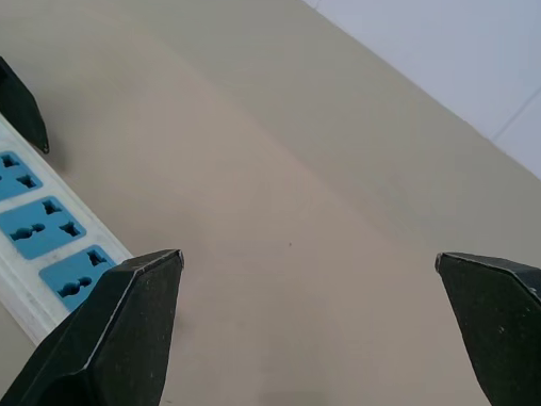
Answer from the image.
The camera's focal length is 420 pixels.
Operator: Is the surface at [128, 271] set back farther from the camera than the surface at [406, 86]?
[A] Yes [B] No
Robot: [B] No
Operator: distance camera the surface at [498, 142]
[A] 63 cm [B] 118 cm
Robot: [A] 63 cm
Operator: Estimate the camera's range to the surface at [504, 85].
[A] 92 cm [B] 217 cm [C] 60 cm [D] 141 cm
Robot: [C] 60 cm
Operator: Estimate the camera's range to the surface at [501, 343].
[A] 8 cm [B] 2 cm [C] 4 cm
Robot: [A] 8 cm
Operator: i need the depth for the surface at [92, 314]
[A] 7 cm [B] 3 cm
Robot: [A] 7 cm
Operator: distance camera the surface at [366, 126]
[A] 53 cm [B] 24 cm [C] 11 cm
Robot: [A] 53 cm
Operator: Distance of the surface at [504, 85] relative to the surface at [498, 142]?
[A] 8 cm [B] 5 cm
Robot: [A] 8 cm
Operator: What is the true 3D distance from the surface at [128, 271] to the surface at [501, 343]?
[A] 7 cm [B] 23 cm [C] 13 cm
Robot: [A] 7 cm
